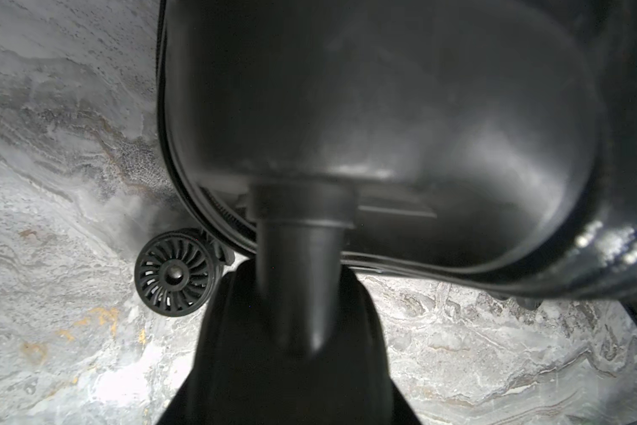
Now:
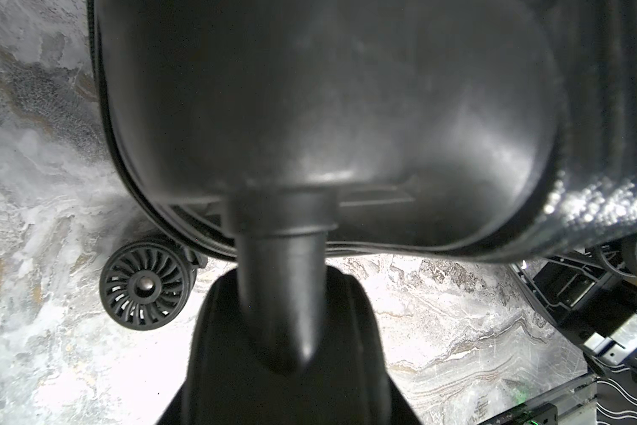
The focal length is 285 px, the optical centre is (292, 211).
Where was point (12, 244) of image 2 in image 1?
[123, 294]
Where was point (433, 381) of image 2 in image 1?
[490, 416]
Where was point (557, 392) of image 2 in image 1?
out of view
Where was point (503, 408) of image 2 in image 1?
out of view
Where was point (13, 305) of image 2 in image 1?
[124, 346]
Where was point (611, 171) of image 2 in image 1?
moved
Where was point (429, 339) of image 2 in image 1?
[486, 374]
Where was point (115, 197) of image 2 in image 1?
hidden
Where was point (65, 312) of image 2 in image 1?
[163, 351]
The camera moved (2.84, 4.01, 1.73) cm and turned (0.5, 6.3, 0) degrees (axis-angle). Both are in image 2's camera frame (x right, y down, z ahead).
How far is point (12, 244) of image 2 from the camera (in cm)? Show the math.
In image 1: (123, 294)
Lens distortion: small
Corrected for the turn = (123, 294) rotated by (-0.5, -6.3, 0) degrees = (77, 303)
Parallax in x = 77 - 12 = 65 px
Pixels from centre = 77 - 292 = -215 px
Depth = (focal length · move right - pixels from centre · move ahead) / parallax = (285 · 2.84 - (-215) · 1.73) / 65 = (809.4 - (-371.95)) / 65 = 1181.35 / 65 = 18.2 cm
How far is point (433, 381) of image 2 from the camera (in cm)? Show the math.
In image 1: (490, 416)
Lens distortion: small, but non-square pixels can throw off triangulation
Depth ≈ 36.1 cm
